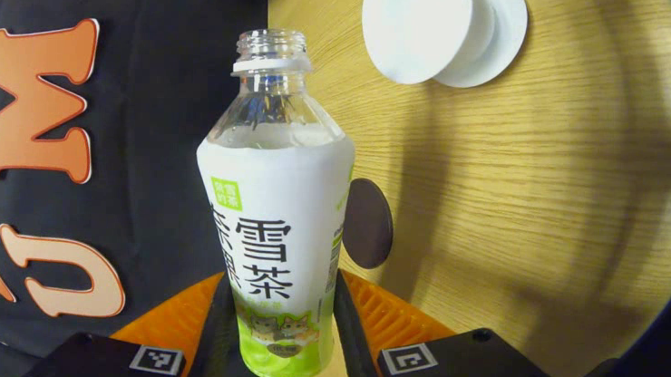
distance camera to the spot at pixel (x=423, y=212):
8.1 inches
farther of the spot at pixel (x=406, y=247) and the spot at pixel (x=288, y=322):
The spot at pixel (x=406, y=247)
camera-nearest of the spot at pixel (x=296, y=139) and the spot at pixel (x=124, y=6):
The spot at pixel (x=296, y=139)
the spot at pixel (x=217, y=4) z distance from camera:
16.2 inches
range the spot at pixel (x=406, y=247) to the spot at pixel (x=288, y=322):
5.3 inches
the spot at pixel (x=423, y=212) ↔ the spot at pixel (x=121, y=23) distance:
23.5 inches
camera depth of the spot at pixel (x=121, y=23):
13.4 inches
